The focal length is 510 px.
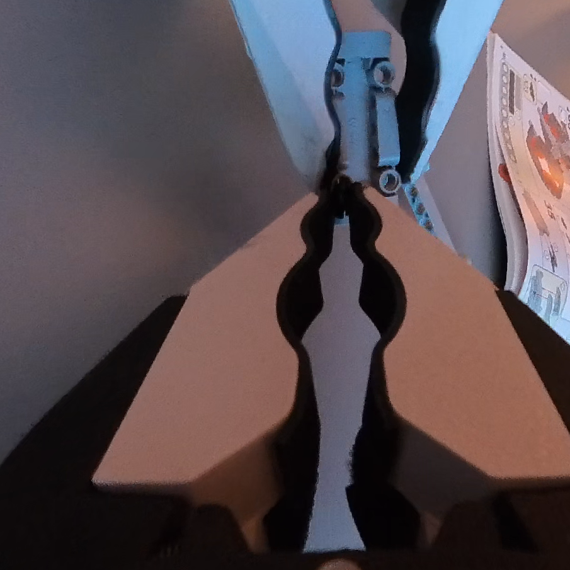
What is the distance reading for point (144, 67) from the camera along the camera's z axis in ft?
0.532

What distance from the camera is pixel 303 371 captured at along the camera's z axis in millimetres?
81

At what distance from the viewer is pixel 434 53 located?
125mm

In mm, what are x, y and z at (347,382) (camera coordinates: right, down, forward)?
(25, 36, 194)

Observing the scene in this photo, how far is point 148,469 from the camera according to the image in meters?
0.071

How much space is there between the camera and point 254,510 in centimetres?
7.8

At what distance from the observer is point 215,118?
6.87 inches

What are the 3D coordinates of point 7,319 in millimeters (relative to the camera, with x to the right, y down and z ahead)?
(-66, 7, 136)

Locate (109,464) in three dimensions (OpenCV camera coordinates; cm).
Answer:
(-2.2, 2.3, 7.2)

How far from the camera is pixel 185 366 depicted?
85mm

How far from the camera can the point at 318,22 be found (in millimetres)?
113

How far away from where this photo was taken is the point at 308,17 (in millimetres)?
112
